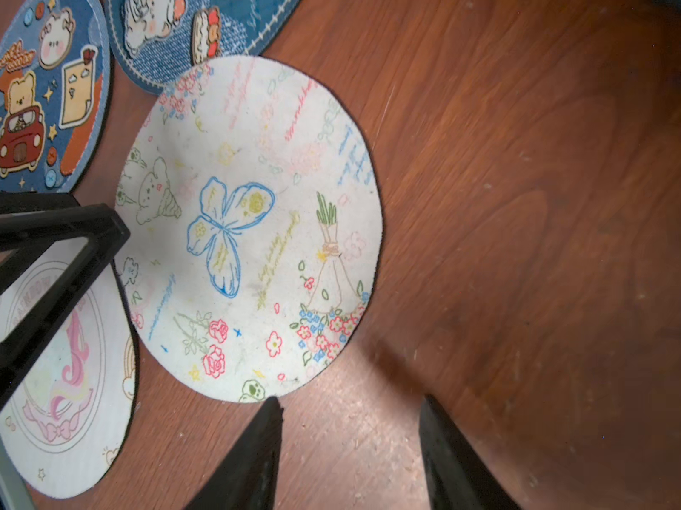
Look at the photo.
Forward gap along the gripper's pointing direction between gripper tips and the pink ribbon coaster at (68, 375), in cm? In the gripper's forward direction, the gap from the tips to the pink ribbon coaster at (68, 375) measures 7.5 centimetres.
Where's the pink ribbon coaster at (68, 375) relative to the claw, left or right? The pink ribbon coaster at (68, 375) lies to the gripper's left.
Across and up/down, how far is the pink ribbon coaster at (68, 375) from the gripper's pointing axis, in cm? To center the pink ribbon coaster at (68, 375) on the tool axis, the gripper moves 19.7 centimetres left and 7.1 centimetres down.
